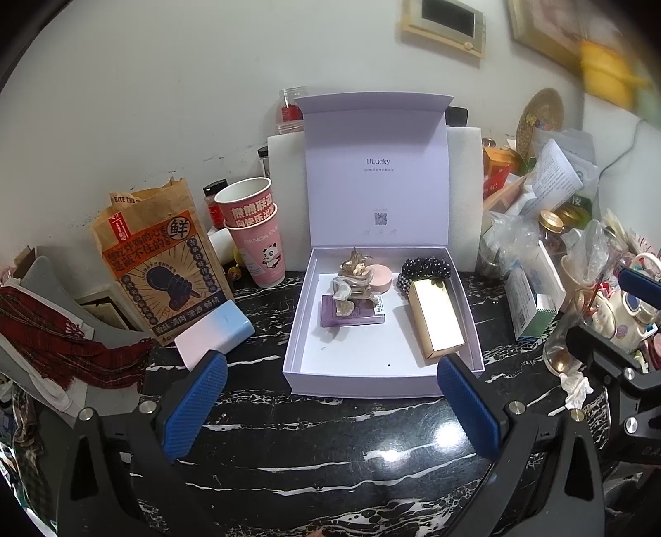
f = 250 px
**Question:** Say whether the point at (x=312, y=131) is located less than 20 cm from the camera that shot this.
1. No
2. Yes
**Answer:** 1. No

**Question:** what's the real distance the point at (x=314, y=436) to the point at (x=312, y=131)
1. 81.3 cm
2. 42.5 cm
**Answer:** 2. 42.5 cm

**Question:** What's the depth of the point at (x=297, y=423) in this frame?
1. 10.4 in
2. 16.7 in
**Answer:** 1. 10.4 in

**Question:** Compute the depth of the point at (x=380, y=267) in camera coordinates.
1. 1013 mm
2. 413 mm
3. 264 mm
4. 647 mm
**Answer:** 2. 413 mm

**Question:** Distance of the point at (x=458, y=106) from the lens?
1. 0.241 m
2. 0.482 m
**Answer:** 2. 0.482 m

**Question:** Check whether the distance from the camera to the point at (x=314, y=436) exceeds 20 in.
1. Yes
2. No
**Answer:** 2. No

